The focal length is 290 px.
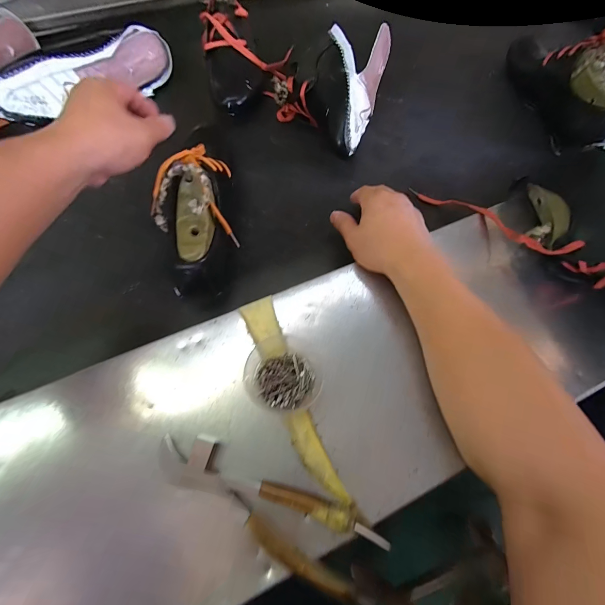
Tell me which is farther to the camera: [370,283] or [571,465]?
[370,283]

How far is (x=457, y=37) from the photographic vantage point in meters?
0.571

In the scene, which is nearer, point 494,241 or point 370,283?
point 370,283

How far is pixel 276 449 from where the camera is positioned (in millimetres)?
262

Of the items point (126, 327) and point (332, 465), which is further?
point (126, 327)

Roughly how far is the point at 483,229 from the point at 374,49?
0.322 meters

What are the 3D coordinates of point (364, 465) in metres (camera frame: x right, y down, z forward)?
(0.054, 0.144, 0.260)

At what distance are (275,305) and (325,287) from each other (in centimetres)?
5.9

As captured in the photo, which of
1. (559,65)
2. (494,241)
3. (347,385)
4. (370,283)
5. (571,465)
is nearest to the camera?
(571,465)

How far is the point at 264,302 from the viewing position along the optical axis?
0.318 m

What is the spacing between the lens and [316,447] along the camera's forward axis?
262 mm

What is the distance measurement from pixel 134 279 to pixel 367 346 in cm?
29.4

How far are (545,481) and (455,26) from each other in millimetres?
759

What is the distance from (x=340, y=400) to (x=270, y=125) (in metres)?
0.436

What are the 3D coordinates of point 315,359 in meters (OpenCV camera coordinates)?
(0.013, 0.058, 0.298)

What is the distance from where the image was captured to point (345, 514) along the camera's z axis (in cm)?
22.8

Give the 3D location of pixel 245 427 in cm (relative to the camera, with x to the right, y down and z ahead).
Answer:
(-5.2, 11.3, 26.7)

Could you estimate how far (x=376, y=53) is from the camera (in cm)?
44.8

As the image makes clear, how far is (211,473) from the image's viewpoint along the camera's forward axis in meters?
0.243

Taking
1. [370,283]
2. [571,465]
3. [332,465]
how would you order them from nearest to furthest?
[571,465]
[332,465]
[370,283]

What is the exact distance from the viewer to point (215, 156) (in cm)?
40.9

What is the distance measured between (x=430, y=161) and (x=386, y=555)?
0.889m

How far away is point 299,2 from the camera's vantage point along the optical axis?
0.628 m
